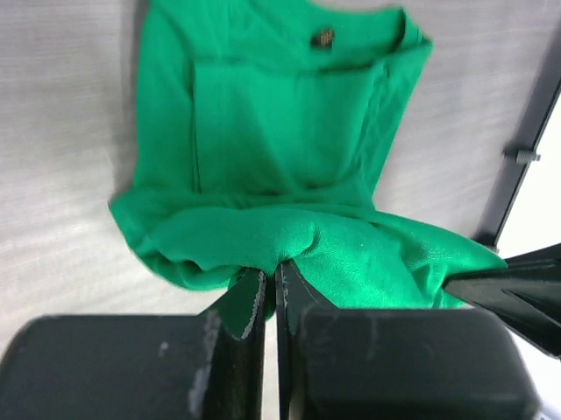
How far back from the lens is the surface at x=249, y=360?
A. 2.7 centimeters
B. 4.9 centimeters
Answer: B
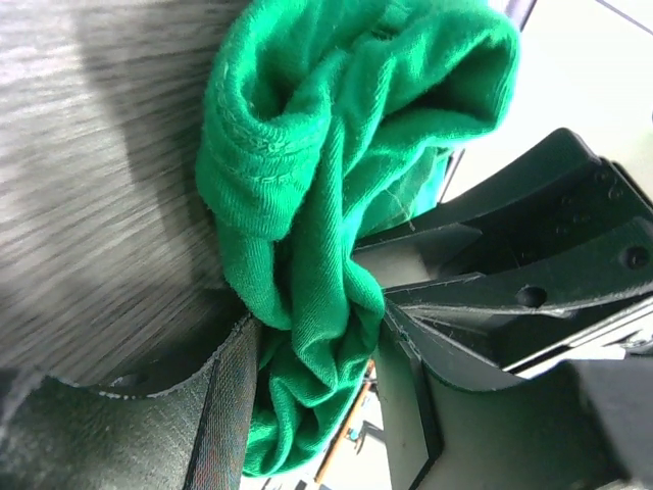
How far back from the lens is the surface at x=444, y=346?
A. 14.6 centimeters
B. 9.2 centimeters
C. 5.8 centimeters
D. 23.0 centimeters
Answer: B
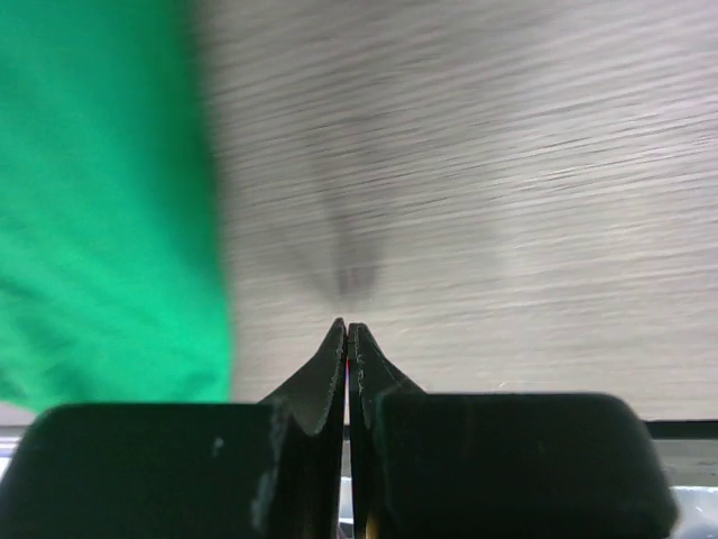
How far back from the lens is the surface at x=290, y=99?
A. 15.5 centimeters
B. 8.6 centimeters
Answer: B
